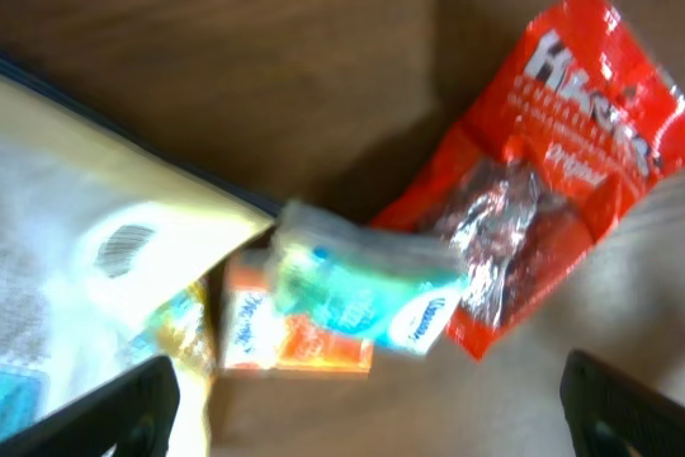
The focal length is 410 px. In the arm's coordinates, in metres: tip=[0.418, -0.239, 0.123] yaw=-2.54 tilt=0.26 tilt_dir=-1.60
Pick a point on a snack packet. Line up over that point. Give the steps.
Snack packet: at (581, 128)
Where the gripper would land: (344, 282)
Error right in the image ≈ 0.107 m
Error up in the image ≈ 0.057 m
Image right, in the arm's axes = (cos(yaw), sin(yaw)) = (cos(-2.54), sin(-2.54)) = (-0.824, -0.566)
Image up, in the arm's axes = (-sin(yaw), cos(yaw)) = (0.566, -0.824)
Move = error right × image right + error up × image up = 0.107 × (-0.824, -0.566) + 0.057 × (0.566, -0.824) = (-0.056, -0.108) m
Target = tip + move = (0.418, -0.239) + (-0.056, -0.108) = (0.362, -0.347) m
Distance to move = √((-0.056)² + (-0.108)²) = 0.122 m
Lined up to begin with (within 0.02 m)? 0.122 ≥ 0.02, so no
